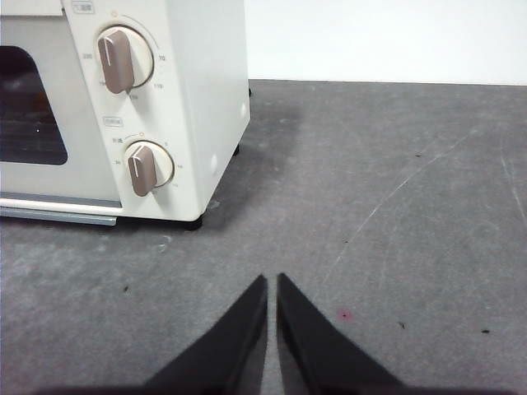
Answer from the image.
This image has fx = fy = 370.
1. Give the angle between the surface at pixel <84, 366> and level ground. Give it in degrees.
~0 deg
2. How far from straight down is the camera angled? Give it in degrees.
~56 deg
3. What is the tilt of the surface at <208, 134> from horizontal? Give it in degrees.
~90 deg
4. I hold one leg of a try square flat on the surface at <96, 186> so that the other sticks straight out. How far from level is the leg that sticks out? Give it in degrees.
~2 deg
